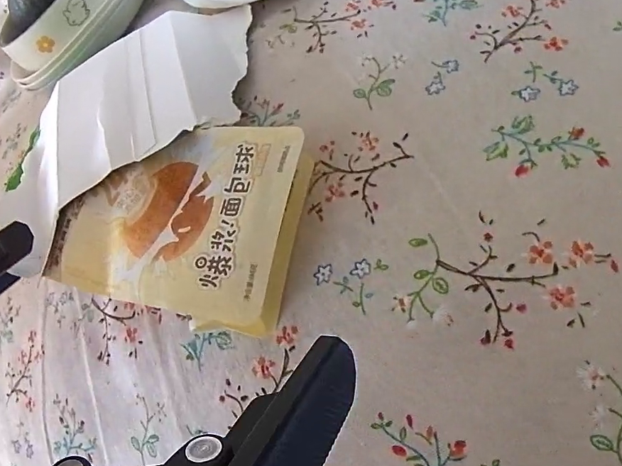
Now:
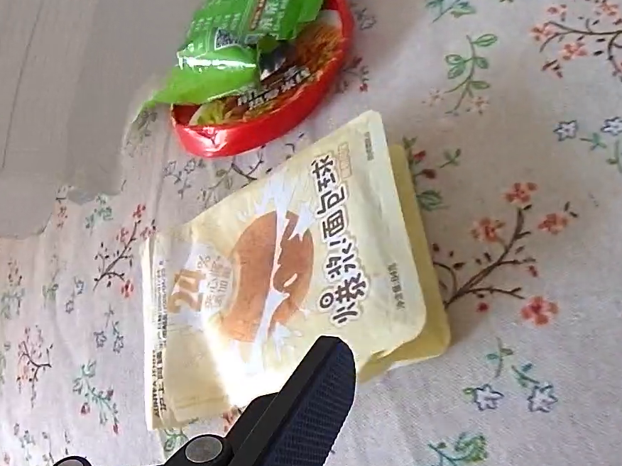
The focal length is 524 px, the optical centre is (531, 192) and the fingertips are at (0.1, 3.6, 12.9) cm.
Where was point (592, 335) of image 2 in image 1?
[341, 459]
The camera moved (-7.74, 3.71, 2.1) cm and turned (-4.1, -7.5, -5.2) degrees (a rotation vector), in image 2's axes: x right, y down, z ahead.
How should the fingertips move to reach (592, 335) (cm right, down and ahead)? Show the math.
Same point in image 1: (341, 459)
Lens distortion: too large to triangulate
Depth by eye ~ 16.5 cm
Right of the camera ~ 2.0 cm
Down from the camera ~ 4.7 cm
Offset = (right, down, depth) - fingertips = (2.0, 4.7, 16.5) - (0.1, 3.6, 12.9) = (1.9, 1.1, 3.6) cm
Would the fingertips close on that exact spot? no
